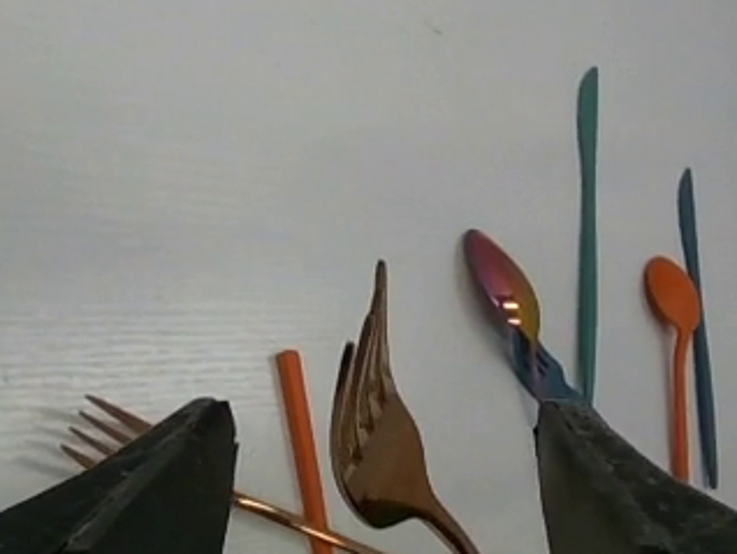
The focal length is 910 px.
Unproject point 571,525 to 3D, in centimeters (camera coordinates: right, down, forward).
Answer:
(2.5, 3.0, 10.7)

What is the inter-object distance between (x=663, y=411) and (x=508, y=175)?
0.507ft

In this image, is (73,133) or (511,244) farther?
(511,244)

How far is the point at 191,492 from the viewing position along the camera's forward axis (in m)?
0.117

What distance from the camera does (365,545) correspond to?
333mm

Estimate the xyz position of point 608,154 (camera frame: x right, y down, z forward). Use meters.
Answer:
(0.130, -0.066, 0.488)

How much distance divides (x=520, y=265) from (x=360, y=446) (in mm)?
279

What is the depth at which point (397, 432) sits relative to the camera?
6.54 inches

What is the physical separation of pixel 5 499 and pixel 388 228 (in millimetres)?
181

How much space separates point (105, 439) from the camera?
0.285 meters

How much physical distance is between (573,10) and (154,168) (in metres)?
0.279

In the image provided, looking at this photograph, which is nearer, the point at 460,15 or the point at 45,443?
the point at 45,443

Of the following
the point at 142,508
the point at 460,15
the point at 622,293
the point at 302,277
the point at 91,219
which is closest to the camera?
the point at 142,508

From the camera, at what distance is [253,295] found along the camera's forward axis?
33.0cm

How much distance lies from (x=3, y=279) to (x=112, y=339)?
0.037 m

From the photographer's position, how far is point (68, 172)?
0.975ft

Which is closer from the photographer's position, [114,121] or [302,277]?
[114,121]

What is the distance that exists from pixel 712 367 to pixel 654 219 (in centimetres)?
9.2

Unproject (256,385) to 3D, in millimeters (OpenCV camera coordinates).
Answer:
(-39, 39, 323)

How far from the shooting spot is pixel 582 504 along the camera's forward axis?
0.328ft

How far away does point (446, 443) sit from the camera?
37.3cm

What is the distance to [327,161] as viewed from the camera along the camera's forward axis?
36.5 cm

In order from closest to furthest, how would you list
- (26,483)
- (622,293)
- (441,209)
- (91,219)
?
(26,483) < (91,219) < (441,209) < (622,293)
